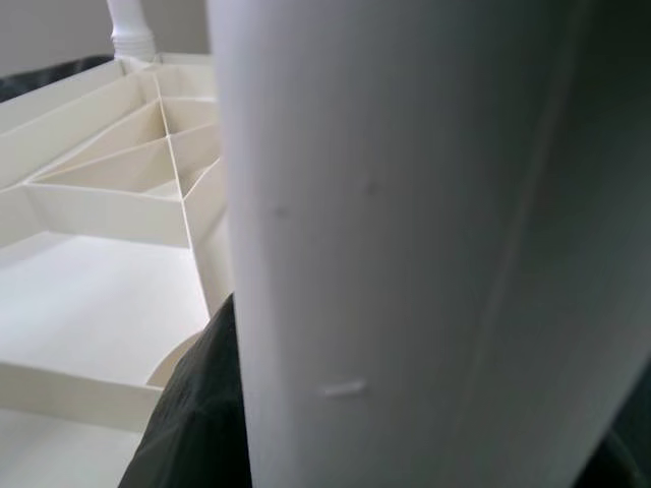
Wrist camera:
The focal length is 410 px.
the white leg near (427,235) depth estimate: 0.045m
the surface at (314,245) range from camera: 0.049m
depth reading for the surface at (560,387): 0.056m
